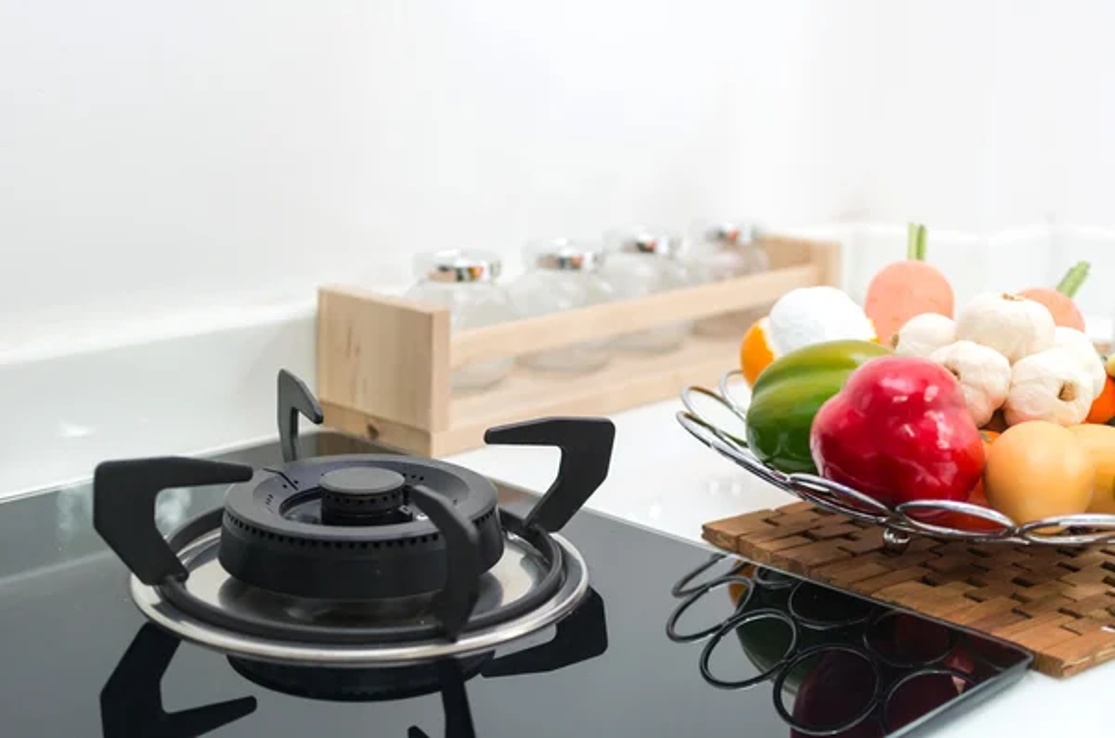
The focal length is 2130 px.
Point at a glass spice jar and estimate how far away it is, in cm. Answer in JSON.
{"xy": [465, 303], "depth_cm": 138.2}
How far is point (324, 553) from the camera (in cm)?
101.8
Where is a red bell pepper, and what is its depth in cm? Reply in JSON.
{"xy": [898, 434], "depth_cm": 107.4}
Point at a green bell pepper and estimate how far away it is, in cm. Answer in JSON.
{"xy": [800, 398], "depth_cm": 114.7}
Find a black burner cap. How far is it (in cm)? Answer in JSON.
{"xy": [354, 528], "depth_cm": 103.8}
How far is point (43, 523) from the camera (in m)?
1.180
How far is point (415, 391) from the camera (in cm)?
131.5
